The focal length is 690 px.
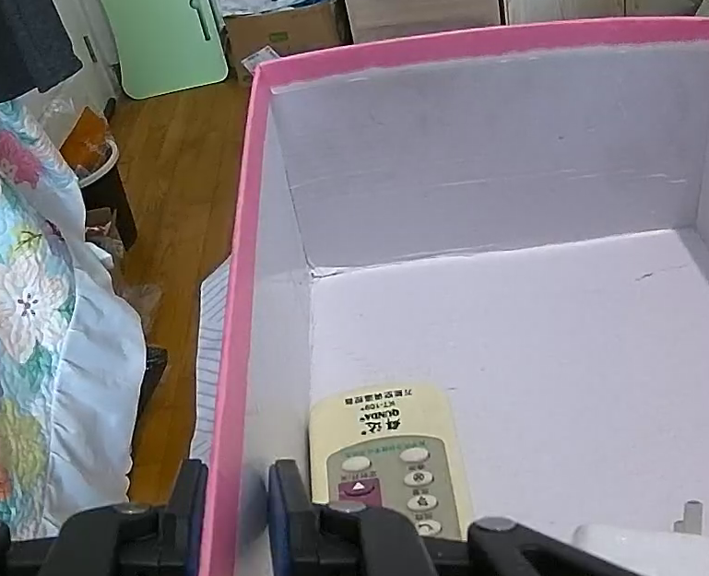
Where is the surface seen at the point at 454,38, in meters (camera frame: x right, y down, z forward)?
(0.042, -0.097, 0.257)

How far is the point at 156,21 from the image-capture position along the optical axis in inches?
85.55

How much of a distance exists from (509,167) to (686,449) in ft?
0.46

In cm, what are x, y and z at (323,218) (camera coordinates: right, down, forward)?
(-1.4, -3.1, 30.7)

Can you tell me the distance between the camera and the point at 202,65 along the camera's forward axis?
7.494 feet

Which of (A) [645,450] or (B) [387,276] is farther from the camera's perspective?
(B) [387,276]

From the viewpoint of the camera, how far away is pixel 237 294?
15.6cm

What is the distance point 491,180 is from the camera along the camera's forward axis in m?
0.30

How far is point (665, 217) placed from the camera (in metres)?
0.32

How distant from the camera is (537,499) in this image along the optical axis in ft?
0.76

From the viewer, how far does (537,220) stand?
0.32m

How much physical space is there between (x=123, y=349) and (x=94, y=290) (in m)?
0.12

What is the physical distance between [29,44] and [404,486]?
0.73m

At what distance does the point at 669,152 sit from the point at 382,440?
0.19m

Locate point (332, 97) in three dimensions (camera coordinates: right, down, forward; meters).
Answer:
(-0.007, -0.076, 0.268)

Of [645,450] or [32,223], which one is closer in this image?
[645,450]

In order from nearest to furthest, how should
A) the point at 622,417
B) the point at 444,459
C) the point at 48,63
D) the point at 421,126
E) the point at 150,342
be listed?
the point at 444,459
the point at 622,417
the point at 421,126
the point at 48,63
the point at 150,342

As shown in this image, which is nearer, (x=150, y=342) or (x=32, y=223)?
(x=32, y=223)

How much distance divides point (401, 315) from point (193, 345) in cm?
112.0

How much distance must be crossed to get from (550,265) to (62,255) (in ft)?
2.89

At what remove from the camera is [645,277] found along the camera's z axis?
0.987 ft

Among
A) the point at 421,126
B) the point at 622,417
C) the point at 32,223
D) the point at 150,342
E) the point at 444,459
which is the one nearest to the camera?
the point at 444,459

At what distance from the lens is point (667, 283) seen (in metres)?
0.30
